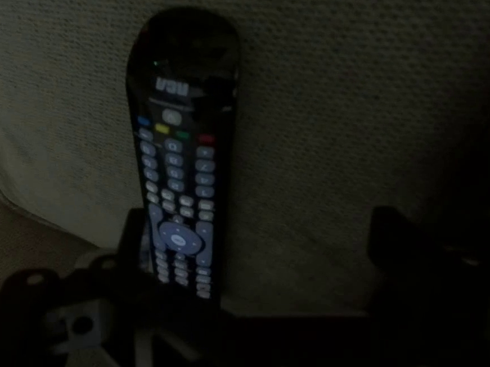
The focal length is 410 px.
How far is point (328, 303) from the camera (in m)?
0.250
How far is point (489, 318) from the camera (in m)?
0.089
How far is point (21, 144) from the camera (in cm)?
29.7
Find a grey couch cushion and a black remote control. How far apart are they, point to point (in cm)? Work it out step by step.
Grey couch cushion: at (382, 45), depth ≈ 14.5 cm
Black remote control: at (183, 64), depth ≈ 16.3 cm
Offset in the image plane ≈ 7.0 cm
Depth offset = 16.3 - 14.5 = 1.8 cm
Straight-line distance = sqrt(offset in the image plane^2 + depth offset^2) = sqrt(7.0^2 + 1.8^2) = 7.2 cm
